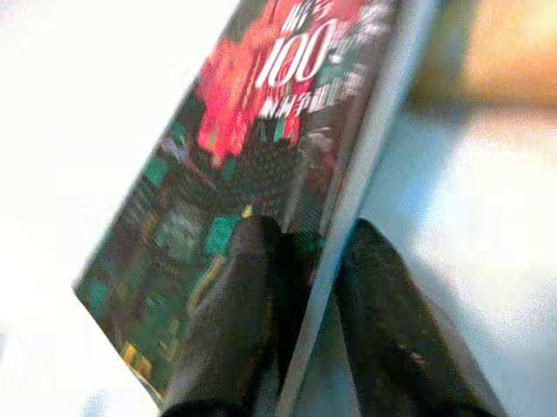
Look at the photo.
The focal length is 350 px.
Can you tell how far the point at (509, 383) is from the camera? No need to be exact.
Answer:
Around 8 centimeters.
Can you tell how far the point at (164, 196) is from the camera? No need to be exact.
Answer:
Around 16 centimeters.
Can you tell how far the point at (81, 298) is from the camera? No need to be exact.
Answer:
Around 17 centimeters.
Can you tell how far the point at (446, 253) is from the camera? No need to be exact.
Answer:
Around 9 centimeters.
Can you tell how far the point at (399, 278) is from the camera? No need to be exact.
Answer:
Around 7 centimeters.
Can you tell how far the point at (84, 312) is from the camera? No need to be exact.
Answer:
Around 16 centimeters.
